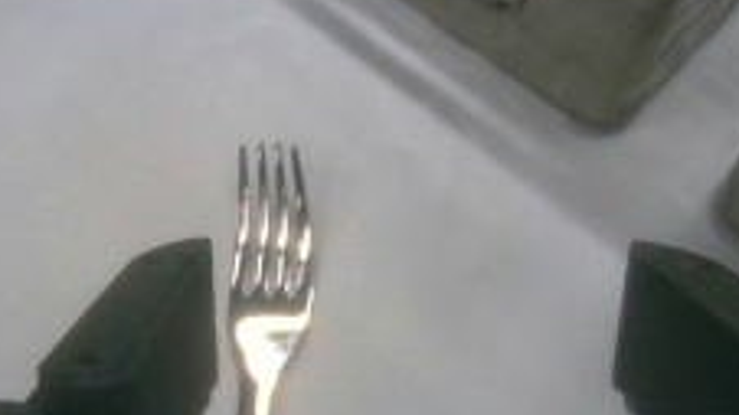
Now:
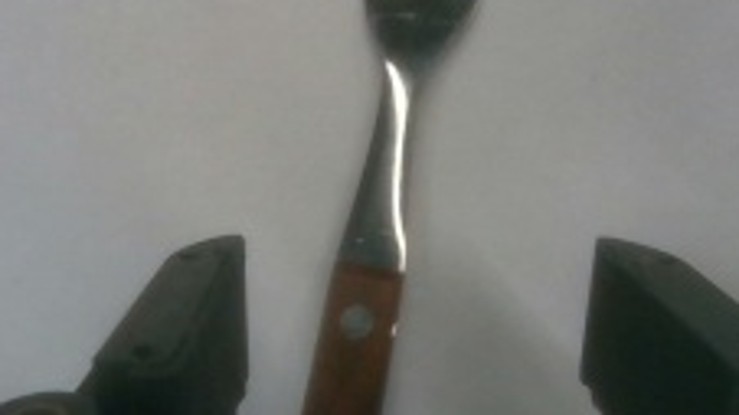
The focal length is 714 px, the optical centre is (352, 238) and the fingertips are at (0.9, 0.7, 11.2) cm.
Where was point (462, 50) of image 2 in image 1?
[301, 356]
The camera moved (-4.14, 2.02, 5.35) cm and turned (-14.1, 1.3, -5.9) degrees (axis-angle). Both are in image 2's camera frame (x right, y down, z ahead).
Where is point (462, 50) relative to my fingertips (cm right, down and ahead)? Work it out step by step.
Match in image 1: (301, 356)
Lens distortion: small
With the camera's turn undone = (301, 356) rotated by (14.1, -1.3, 5.9) degrees = (282, 173)
Shift in x = 282 - 462 = -180 px
Pixels from centre = 282 - 352 = -70 px
Depth = (focal length × move right - pixels from centre × move ahead) / shift = (714 × (-4.14) - (-70) × 5.35) / (-180) = (-2955.96 - (-374.5)) / (-180) = -2581.46 / (-180) = 14.3 cm
Right of the camera = (x - centre x) × depth / focal length = (462 - 352) × 14.3 / 714 = 2.2 cm
Down from the camera = (y - centre y) × depth / focal length = (50 - 238) × 14.3 / 714 = -3.8 cm
From the fingertips = (right, down, depth) - fingertips = (2.2, -3.8, 14.3) - (0.9, 0.7, 11.2) = (1.3, -4.5, 3.1) cm
Between the fingers? no
